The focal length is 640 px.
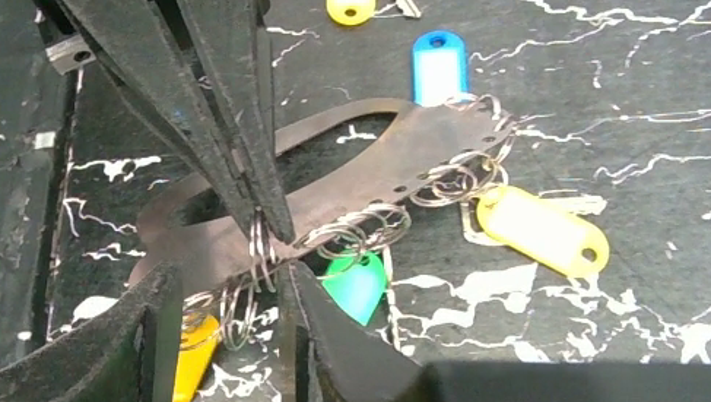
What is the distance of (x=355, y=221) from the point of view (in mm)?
204

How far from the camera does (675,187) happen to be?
258 mm

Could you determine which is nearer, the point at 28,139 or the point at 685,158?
the point at 685,158

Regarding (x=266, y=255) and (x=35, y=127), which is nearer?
(x=266, y=255)

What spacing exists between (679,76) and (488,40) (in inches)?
2.98

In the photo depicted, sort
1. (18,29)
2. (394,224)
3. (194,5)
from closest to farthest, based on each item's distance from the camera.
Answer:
(194,5) < (394,224) < (18,29)

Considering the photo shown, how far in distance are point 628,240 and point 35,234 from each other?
24.2 centimetres

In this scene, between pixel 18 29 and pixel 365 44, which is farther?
pixel 18 29

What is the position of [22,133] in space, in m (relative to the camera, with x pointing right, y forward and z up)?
(-0.161, 0.286, 0.033)

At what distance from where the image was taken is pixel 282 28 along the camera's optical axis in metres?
0.297

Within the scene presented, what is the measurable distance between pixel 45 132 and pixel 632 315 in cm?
26.0

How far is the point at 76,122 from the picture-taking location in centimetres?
28.4

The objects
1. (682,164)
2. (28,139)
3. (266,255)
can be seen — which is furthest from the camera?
(28,139)

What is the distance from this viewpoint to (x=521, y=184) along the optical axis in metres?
0.261

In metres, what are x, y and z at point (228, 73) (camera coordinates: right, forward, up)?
(-0.033, 0.160, 0.033)

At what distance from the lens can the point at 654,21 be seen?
286 millimetres

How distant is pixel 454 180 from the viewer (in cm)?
23.3

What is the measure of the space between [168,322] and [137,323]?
0.032 metres

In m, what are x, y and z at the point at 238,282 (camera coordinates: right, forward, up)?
(-0.038, 0.200, -0.026)

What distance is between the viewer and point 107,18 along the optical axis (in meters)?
0.145

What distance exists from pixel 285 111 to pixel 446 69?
0.231ft

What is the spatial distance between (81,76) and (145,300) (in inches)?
8.72

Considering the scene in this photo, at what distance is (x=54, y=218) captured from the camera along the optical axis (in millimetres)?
267
